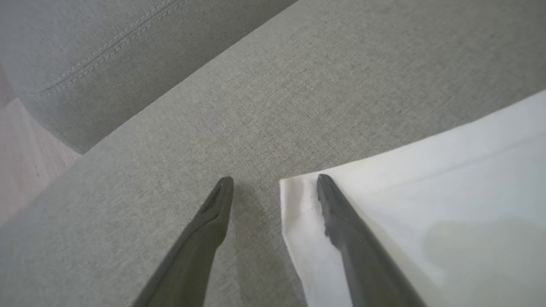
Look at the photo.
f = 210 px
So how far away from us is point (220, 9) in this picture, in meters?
Roughly 0.231 m from the viewpoint.
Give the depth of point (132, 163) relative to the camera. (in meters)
Looks like 0.123 m.
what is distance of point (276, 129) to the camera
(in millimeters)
Maybe 111 mm.
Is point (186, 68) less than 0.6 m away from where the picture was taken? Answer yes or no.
Yes.
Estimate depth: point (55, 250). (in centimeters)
10.8 cm.
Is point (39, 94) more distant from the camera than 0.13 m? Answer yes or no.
Yes.
